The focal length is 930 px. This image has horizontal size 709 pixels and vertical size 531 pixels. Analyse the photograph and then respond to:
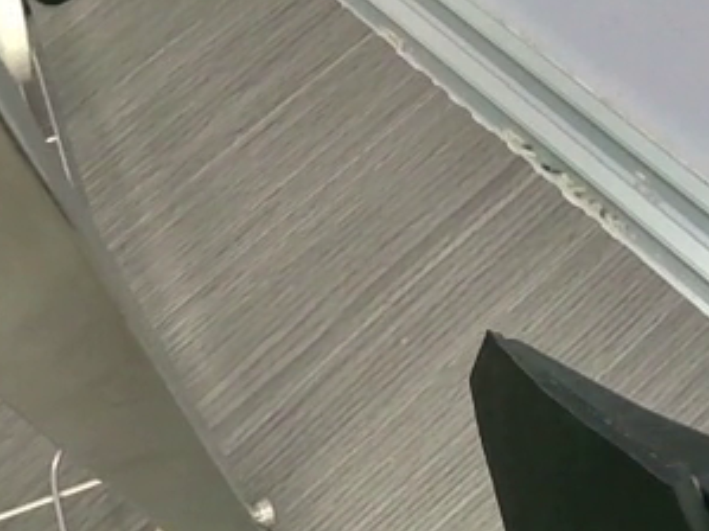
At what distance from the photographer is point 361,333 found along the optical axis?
13.31 inches

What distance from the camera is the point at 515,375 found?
0.136 m

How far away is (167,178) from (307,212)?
58 millimetres

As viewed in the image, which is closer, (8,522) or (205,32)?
(8,522)

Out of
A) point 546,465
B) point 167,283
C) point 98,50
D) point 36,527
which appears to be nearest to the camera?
point 546,465

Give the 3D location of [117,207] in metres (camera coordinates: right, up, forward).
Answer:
(-0.094, 0.023, 0.360)

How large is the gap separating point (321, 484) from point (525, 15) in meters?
0.231

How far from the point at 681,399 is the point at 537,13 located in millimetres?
180

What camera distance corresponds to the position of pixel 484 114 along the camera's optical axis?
1.227 feet

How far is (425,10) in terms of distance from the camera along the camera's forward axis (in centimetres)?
43.7

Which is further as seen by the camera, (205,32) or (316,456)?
(205,32)

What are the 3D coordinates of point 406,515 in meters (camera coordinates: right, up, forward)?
(0.016, -0.082, 0.313)

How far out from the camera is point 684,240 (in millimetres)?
361

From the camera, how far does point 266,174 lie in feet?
1.193

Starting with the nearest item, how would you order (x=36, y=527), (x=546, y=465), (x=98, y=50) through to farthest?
(x=546, y=465) < (x=36, y=527) < (x=98, y=50)

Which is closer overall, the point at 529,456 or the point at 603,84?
the point at 529,456

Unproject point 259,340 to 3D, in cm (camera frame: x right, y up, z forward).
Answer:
(-3.5, -2.7, 33.7)

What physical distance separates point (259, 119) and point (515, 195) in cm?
10.4

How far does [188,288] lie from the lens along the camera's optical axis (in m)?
0.346

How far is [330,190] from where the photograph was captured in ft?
1.183

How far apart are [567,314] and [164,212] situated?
15.3 cm

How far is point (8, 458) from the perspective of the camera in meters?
0.321

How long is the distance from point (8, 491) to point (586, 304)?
0.702ft
